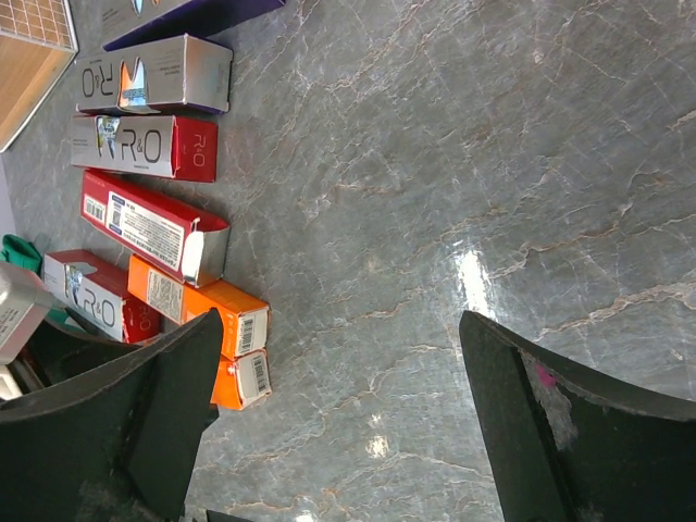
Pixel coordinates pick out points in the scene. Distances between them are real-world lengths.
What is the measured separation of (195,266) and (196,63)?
0.151 metres

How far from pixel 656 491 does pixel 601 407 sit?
0.043 ft

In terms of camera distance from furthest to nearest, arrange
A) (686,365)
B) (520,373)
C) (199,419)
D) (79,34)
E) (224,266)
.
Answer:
(79,34) → (224,266) → (686,365) → (199,419) → (520,373)

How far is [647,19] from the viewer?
17.9 cm

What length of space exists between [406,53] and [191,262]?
0.213 meters

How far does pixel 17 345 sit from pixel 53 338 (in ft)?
0.276

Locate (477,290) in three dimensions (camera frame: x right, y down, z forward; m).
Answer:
(0.073, 0.016, 0.235)

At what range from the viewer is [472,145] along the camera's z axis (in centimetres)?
22.9

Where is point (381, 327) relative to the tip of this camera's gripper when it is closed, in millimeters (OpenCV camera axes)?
(25, 22, 126)

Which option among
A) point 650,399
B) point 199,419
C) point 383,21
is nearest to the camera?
point 650,399

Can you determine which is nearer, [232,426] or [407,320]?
[407,320]

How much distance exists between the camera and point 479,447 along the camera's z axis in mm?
243

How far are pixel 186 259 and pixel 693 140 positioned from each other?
0.313 metres

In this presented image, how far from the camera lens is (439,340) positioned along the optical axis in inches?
9.89

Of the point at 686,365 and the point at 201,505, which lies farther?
the point at 201,505

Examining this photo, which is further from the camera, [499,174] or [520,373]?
[499,174]

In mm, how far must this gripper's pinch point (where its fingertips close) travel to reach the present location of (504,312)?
117

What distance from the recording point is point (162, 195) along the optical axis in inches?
14.71

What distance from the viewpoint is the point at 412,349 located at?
0.263m

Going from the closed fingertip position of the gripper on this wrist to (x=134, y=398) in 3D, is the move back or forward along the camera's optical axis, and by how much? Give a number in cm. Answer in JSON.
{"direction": "back", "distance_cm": 6.2}

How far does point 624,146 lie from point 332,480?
0.282 m

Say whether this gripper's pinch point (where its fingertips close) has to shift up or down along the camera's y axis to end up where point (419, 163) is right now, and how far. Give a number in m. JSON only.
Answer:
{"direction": "up", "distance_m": 0.078}

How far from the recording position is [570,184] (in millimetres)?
202

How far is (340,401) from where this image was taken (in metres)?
0.301

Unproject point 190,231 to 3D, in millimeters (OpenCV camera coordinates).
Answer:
(-119, -24, 325)

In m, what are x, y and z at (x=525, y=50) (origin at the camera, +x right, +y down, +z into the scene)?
(0.089, -0.105, 0.208)

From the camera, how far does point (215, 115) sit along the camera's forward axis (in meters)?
0.350
